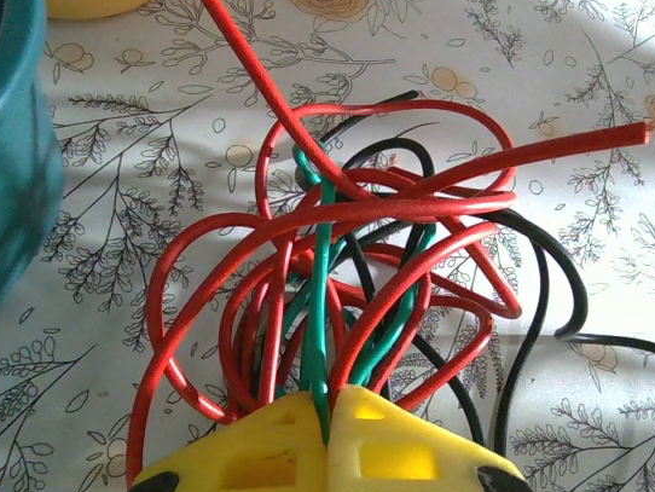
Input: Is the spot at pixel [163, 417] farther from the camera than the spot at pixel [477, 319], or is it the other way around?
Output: I think the spot at pixel [477, 319].
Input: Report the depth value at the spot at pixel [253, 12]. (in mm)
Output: 185 mm, roughly.
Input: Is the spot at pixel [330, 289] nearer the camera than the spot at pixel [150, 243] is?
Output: Yes
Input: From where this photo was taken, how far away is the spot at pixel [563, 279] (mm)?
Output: 163 mm.
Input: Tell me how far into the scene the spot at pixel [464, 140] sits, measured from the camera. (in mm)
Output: The depth is 181 mm.
